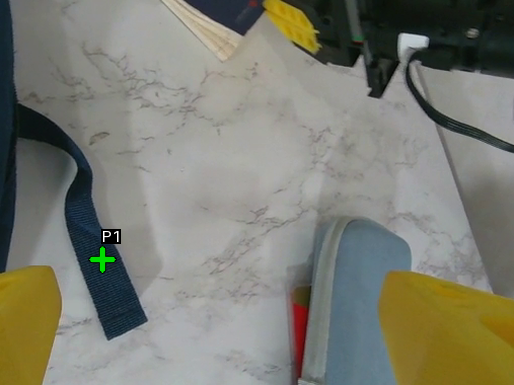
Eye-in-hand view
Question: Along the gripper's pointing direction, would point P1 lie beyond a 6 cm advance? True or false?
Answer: True

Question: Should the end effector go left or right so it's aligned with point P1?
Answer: The answer is left.

